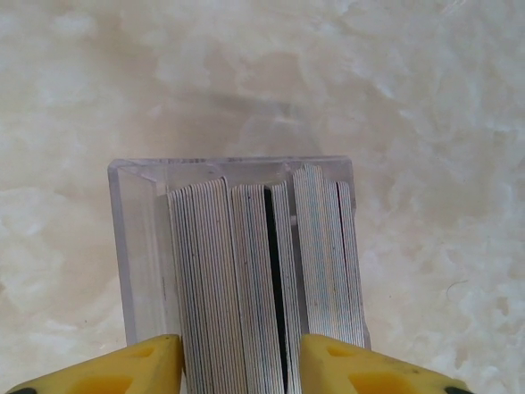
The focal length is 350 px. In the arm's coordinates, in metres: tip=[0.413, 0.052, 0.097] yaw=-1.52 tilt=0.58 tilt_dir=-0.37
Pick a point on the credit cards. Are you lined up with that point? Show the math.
Credit cards: pixel (221, 268)
Where the gripper would land: (230, 338)
Error right in the image ≈ -0.002 m
Error up in the image ≈ 0.021 m
Image right, in the arm's axes = (cos(yaw), sin(yaw)) = (cos(-1.52), sin(-1.52)) = (0.051, -0.999)
Image up, in the arm's axes = (-sin(yaw), cos(yaw)) = (0.999, 0.051)
Move = error right × image right + error up × image up = -0.002 × (0.051, -0.999) + 0.021 × (0.999, 0.051) = (0.021, 0.003) m
New position = tip + move = (0.413, 0.052) + (0.021, 0.003) = (0.434, 0.055) m
Length of the move = √(0.021² + 0.003²) = 0.021 m
Lined up (within 0.02 m)? 0.021 ≥ 0.02, so no
